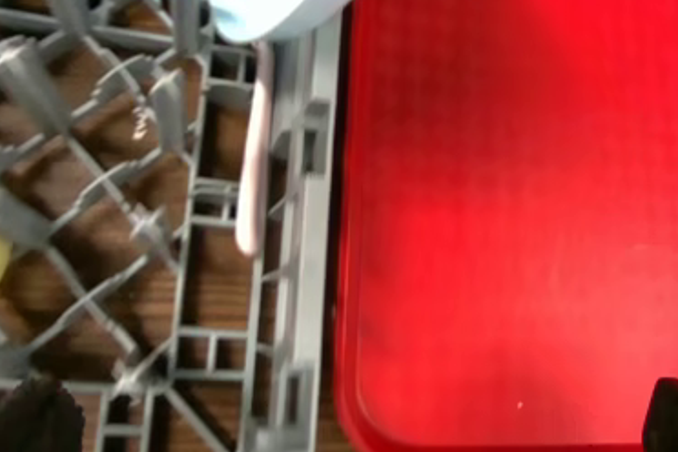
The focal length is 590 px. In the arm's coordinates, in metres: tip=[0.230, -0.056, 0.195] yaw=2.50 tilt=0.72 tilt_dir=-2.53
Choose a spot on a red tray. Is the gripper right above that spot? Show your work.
Red tray: pixel (567, 263)
Spot straight below the gripper: (267, 365)
Gap right in the image ≈ 0.183 m
Gap up in the image ≈ 0.053 m
Image right, in the arm's axes = (cos(yaw), sin(yaw)) = (cos(2.50), sin(2.50)) = (-0.801, 0.598)
Image up, in the arm's axes = (-sin(yaw), cos(yaw)) = (-0.598, -0.801)
Move = gap right * image right + gap up * image up = 0.183 * (-0.801, 0.598) + 0.053 * (-0.598, -0.801) = (-0.178, 0.067) m
Goal = tip + move = (0.230, -0.056) + (-0.178, 0.067) = (0.052, 0.011) m
Length of the move = sqrt((-0.178)^2 + 0.067^2) = 0.190 m
Lined up (within 0.02 m)? 0.190 >= 0.02, so no
